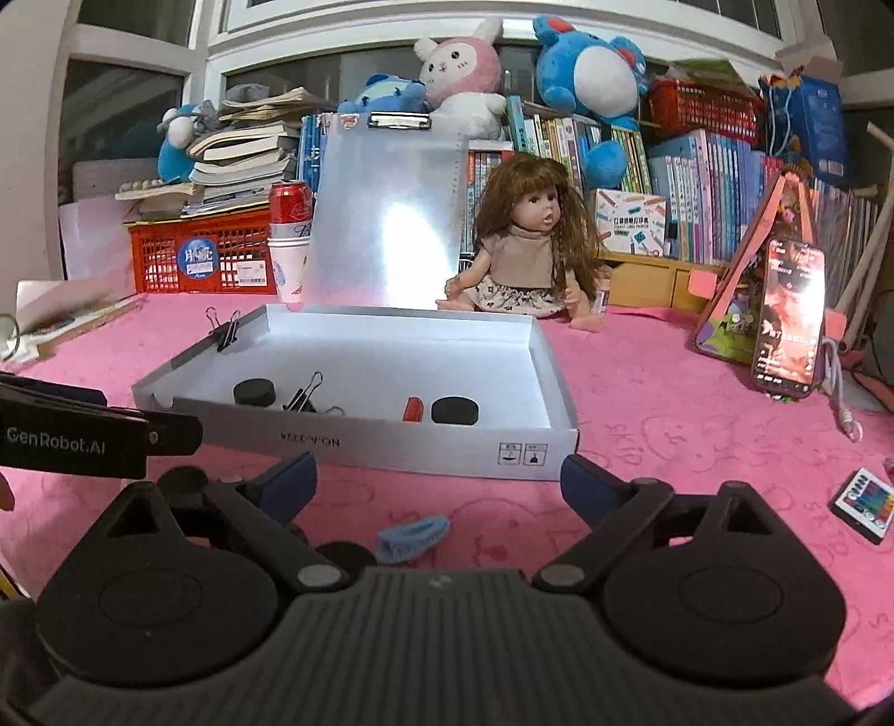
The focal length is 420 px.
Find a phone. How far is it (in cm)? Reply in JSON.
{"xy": [789, 329], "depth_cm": 32.1}
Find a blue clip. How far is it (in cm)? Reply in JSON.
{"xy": [402, 543], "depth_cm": 16.8}
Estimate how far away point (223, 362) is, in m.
0.354
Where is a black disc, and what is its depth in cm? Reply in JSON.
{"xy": [454, 409], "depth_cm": 28.9}
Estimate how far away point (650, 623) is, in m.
0.042
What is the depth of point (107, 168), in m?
0.560
